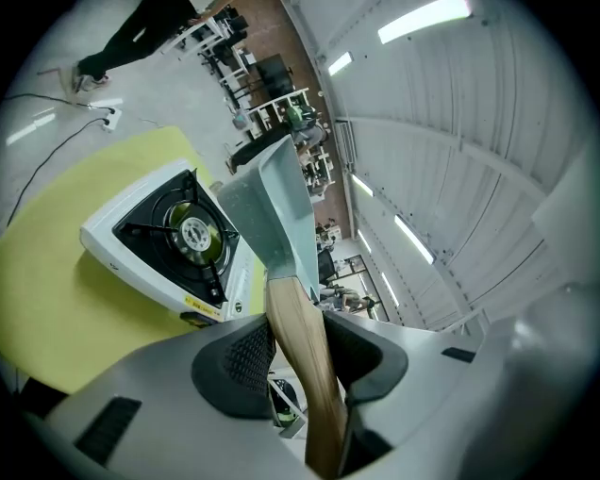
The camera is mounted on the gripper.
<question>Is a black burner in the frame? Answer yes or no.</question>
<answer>yes</answer>
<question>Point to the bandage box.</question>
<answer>not visible</answer>
